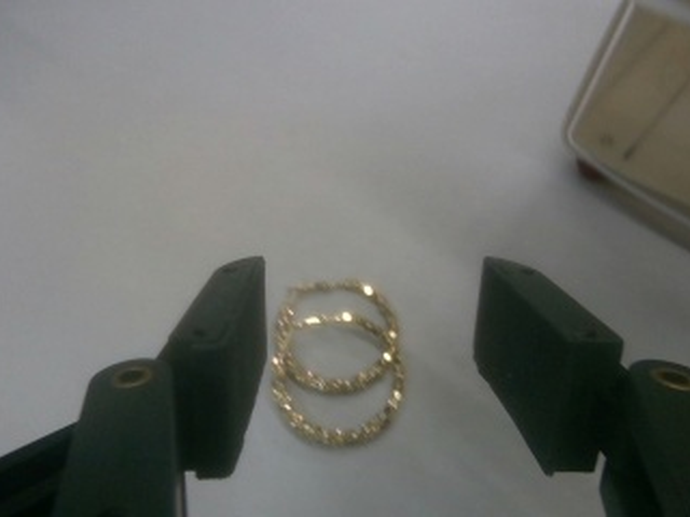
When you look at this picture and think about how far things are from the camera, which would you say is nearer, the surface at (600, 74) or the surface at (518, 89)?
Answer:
The surface at (600, 74).
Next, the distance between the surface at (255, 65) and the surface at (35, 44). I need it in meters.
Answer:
Approximately 0.135 metres.
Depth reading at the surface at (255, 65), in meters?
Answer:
Approximately 0.250 metres.
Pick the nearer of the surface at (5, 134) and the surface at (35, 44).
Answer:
The surface at (5, 134).
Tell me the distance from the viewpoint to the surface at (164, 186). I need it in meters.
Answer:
Approximately 0.209 metres.
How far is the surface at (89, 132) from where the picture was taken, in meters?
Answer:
Approximately 0.228 metres.
